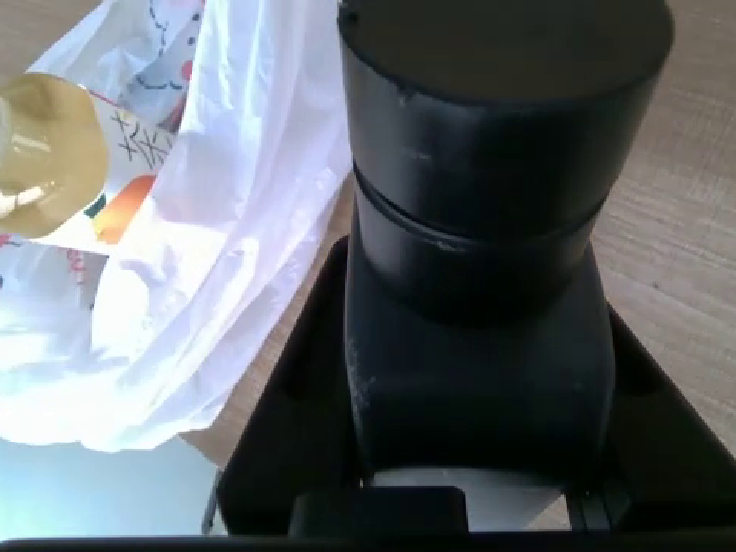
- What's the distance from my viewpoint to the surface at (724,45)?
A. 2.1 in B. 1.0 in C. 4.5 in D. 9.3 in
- D.
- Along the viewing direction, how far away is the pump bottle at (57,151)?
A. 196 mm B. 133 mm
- A.
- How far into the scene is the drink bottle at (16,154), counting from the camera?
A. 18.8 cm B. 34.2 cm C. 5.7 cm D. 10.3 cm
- A.
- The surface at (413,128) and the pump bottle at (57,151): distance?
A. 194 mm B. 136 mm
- A.
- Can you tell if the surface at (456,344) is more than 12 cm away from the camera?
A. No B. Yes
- A.
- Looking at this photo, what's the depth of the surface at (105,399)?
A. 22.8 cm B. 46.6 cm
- A.
